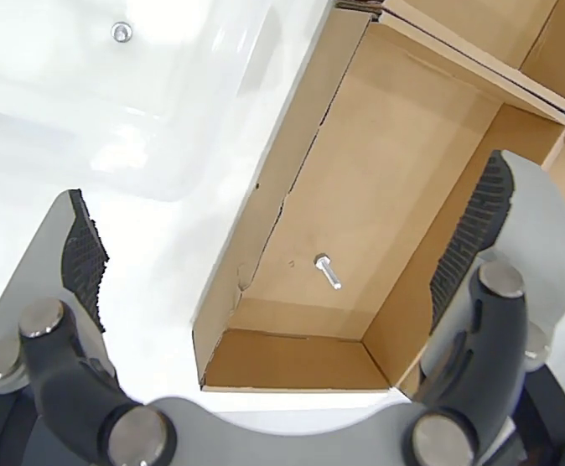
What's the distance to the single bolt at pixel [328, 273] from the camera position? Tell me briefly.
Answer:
Looks like 16.0 in.
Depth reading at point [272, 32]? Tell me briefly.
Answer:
Close to 10.7 in.
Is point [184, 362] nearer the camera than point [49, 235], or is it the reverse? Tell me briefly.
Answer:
Pretty sure it's point [49, 235].
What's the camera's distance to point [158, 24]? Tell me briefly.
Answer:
That's 9.8 in.
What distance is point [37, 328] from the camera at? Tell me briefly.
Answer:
It's about 3.2 in away.
